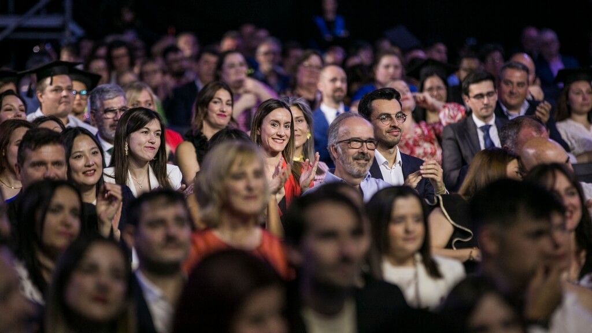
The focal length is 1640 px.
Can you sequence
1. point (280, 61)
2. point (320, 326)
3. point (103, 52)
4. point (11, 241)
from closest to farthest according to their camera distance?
point (320, 326)
point (11, 241)
point (103, 52)
point (280, 61)

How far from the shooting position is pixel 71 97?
13.7m

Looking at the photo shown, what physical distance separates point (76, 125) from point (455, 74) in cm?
697

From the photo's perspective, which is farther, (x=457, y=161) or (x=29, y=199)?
(x=457, y=161)

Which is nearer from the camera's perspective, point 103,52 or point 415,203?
point 415,203

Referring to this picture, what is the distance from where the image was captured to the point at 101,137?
13.0 meters

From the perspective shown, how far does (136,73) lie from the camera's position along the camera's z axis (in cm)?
1780

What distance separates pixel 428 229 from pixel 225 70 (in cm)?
849

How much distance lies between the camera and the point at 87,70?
53.7 ft

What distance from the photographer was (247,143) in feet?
24.2

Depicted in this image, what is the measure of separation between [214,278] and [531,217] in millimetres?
1894

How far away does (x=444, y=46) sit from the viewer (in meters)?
21.8

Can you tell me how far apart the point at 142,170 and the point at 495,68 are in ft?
27.6

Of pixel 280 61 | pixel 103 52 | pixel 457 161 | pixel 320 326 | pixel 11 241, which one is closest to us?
pixel 320 326

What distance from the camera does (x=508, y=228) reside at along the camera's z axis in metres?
6.66

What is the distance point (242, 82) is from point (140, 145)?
15.8 ft

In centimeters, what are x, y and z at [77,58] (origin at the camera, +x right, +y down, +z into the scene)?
(-241, -119, 1805)

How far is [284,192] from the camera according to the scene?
35.8ft

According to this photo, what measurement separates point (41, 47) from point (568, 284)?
45.8 ft

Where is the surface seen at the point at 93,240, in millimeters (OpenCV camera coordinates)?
(-791, 290, 6406)

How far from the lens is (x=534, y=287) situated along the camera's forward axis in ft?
22.4

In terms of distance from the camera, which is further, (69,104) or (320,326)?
(69,104)

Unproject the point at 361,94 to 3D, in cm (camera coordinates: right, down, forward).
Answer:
(66, -73, 1659)
